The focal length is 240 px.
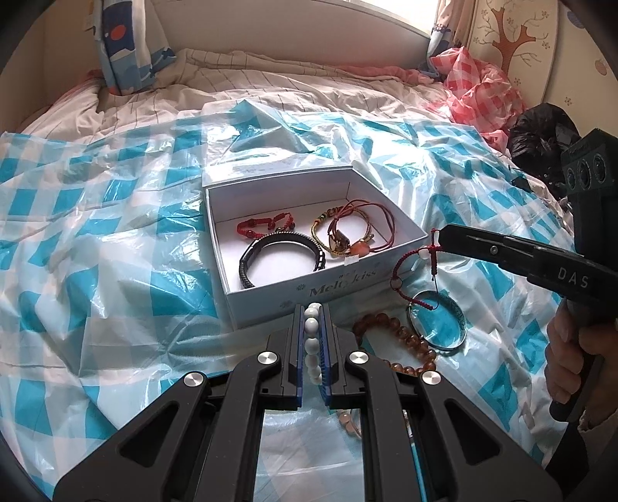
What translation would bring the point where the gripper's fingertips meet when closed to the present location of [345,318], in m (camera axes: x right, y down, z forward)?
(0.032, 0.021, 0.060)

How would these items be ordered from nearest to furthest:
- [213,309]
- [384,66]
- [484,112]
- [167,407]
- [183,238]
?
[167,407], [213,309], [183,238], [484,112], [384,66]

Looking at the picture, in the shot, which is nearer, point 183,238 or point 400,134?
point 183,238

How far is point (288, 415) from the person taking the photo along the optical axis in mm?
135

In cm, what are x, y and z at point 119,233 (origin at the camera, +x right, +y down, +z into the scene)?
(-20.4, -2.0, 19.9)

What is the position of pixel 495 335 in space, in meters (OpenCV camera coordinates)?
(0.190, 0.084, 0.172)

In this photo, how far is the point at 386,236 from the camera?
0.830ft

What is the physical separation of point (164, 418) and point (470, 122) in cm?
107.1

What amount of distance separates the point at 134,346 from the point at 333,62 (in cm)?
119.4

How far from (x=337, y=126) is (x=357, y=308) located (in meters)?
0.38

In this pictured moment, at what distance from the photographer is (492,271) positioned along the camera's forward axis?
0.23 m

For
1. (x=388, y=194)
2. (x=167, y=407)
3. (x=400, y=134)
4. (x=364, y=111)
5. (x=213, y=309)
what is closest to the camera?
(x=167, y=407)

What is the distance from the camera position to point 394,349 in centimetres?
18.1

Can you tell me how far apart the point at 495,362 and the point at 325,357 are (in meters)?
0.20

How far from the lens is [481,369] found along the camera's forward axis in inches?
6.13

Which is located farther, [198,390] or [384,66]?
[384,66]

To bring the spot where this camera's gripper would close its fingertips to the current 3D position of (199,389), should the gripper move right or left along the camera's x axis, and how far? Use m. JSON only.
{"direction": "left", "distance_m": 0.035}

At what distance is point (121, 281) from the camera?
0.15m

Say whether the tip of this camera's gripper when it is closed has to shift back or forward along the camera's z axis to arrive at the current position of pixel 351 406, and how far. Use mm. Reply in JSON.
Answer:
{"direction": "back", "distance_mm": 63}

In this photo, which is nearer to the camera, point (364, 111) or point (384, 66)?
point (364, 111)

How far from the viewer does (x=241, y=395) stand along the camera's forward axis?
0.06 meters

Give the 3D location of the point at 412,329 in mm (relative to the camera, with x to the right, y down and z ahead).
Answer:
(96, 71, 194)

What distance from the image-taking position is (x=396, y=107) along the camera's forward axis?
67.2cm

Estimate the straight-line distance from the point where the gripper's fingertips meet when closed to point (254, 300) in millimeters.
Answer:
41

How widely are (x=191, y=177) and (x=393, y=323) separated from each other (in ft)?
1.02

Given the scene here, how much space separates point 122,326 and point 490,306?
34.4 cm

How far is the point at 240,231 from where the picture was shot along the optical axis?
0.24 metres
